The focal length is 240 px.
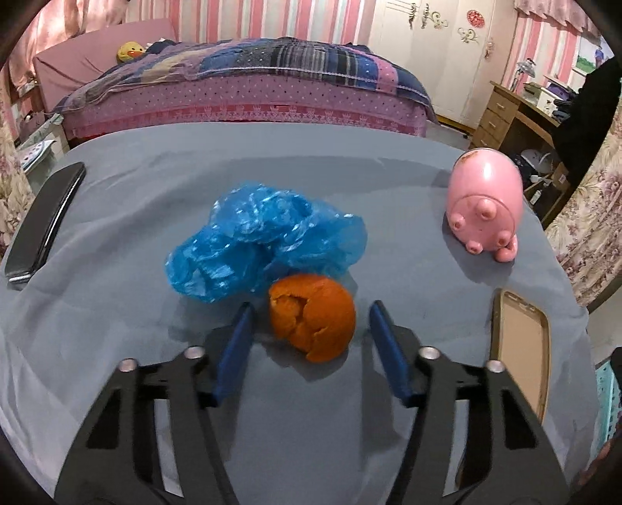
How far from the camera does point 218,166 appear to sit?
182 millimetres

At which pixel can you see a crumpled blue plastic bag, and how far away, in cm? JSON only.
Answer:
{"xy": [264, 241], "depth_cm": 11.0}

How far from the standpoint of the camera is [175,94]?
776 mm

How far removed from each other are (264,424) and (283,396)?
18 mm

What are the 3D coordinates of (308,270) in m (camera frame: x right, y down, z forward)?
(-0.001, 0.011, 0.114)

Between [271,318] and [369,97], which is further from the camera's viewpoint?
[369,97]

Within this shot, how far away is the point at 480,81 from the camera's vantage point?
158.9cm

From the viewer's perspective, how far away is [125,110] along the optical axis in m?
0.77

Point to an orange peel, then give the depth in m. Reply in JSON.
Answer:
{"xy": [313, 317], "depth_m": 0.102}

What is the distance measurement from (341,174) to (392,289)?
0.10 metres

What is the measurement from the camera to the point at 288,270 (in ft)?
0.37

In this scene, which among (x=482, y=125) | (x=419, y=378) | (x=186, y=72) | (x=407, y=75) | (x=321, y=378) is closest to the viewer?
(x=419, y=378)

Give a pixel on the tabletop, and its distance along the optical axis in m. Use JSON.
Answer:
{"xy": [311, 183], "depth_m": 0.188}

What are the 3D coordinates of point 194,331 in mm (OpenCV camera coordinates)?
(-62, 45, 112)

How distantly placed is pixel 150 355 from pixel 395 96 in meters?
1.08

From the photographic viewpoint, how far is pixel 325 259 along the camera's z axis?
0.12 m

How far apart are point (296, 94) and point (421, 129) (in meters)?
0.56

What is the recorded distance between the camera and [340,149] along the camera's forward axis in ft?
0.74

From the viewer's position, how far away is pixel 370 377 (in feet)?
0.36
